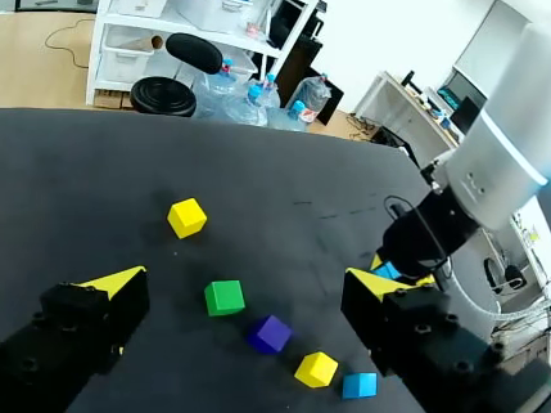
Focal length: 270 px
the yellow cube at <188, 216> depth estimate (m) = 0.284
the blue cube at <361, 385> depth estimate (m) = 0.255
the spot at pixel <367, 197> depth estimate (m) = 0.562
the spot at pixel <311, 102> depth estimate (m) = 2.034
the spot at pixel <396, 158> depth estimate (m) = 0.809
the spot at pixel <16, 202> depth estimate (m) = 0.196
